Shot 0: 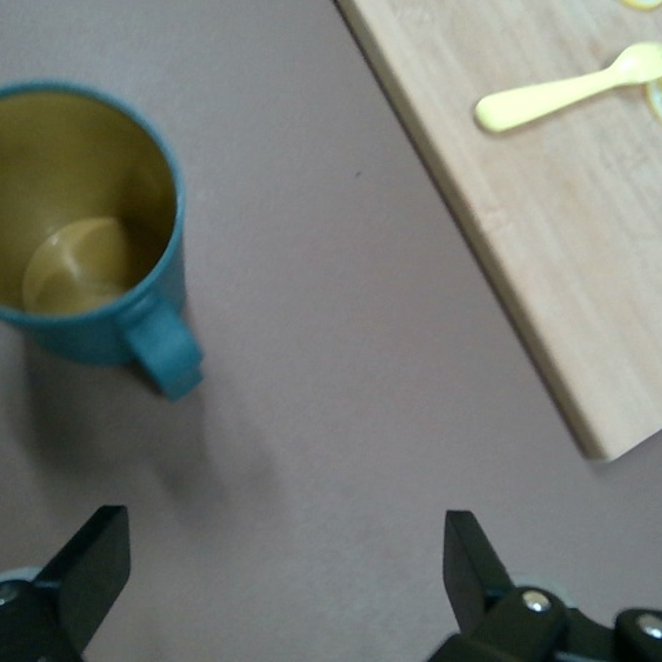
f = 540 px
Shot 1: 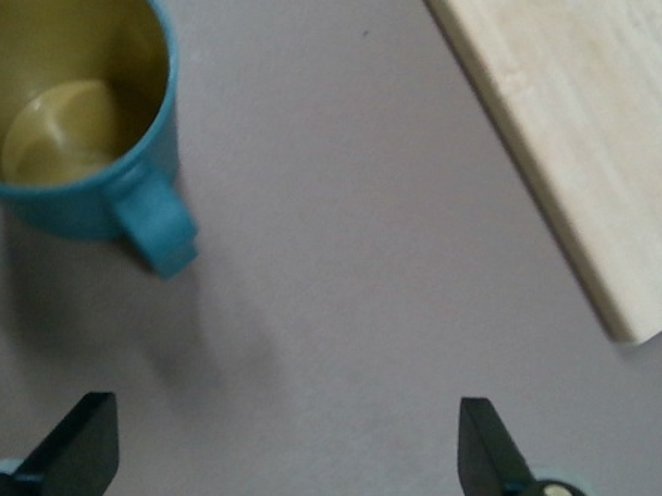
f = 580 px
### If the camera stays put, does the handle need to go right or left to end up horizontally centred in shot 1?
right

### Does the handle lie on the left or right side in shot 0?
left

